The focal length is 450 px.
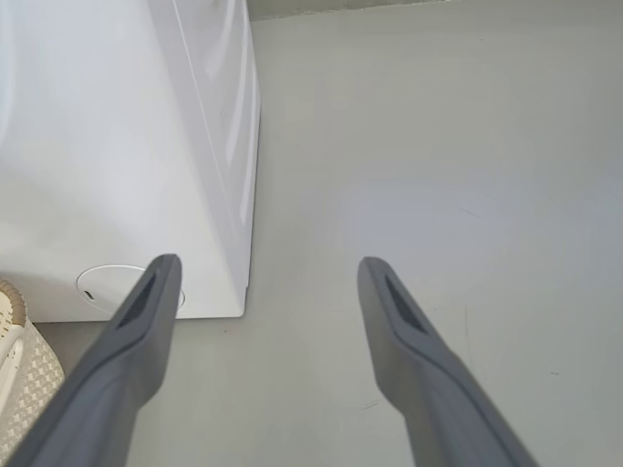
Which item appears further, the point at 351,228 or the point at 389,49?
the point at 389,49

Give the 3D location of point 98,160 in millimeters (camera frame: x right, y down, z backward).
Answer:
(-147, -51, -294)

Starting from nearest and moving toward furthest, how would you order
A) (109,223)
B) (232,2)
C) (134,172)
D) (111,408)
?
1. (111,408)
2. (134,172)
3. (109,223)
4. (232,2)

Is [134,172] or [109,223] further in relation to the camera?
[109,223]

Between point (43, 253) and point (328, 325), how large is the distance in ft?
0.97

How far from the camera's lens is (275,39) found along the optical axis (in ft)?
2.85

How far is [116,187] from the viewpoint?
31.6 centimetres

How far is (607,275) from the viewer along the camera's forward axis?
20.36 inches

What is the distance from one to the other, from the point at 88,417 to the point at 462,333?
468 mm

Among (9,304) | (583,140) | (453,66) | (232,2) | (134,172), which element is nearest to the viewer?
(134,172)

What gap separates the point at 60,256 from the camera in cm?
38.4

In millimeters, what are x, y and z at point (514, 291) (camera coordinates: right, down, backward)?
(216, 60, -512)

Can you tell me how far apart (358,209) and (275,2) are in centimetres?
53.6

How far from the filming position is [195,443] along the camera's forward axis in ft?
1.40

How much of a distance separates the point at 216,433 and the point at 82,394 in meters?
0.41

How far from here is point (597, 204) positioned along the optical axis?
0.57 metres

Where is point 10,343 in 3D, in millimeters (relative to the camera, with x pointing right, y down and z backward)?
(-238, 89, -335)

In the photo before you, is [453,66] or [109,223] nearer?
[109,223]

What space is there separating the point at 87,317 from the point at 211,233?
0.725 ft

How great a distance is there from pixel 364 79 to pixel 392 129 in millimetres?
139

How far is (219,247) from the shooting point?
1.267 feet

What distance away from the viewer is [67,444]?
0.06 m

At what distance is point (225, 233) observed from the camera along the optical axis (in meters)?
0.40
